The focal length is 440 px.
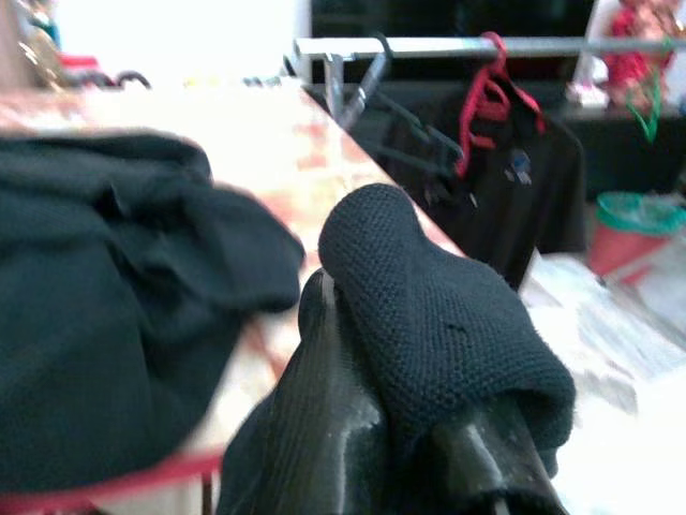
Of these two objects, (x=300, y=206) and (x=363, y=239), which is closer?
(x=363, y=239)

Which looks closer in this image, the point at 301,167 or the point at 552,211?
the point at 301,167

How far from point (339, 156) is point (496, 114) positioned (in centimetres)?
47.4

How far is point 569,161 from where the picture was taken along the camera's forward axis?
0.78 m

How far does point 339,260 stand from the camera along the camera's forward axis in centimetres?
7.1

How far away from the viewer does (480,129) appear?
0.84 metres

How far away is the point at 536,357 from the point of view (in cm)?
6.0

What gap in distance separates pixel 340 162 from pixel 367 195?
38.9cm

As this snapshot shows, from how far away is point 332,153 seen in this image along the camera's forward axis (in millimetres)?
480

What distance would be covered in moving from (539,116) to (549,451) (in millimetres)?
819

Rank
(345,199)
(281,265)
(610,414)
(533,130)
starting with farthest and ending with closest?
(610,414)
(533,130)
(281,265)
(345,199)

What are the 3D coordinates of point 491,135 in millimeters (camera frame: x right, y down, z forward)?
(280, -230, 830)

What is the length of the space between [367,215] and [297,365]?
1.07 inches

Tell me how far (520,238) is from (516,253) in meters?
0.03

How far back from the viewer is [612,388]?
115.4 centimetres

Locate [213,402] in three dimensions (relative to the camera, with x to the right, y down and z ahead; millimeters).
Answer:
(-55, 61, 180)

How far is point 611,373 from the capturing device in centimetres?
120.0

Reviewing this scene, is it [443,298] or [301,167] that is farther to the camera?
[301,167]

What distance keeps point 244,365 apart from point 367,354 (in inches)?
6.03

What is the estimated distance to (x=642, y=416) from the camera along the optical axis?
108.2 cm

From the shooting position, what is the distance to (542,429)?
0.06 metres

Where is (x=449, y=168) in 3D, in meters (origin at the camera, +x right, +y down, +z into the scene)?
(0.213, -0.177, 0.889)

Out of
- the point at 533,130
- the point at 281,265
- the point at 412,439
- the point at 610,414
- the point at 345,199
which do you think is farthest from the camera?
the point at 610,414
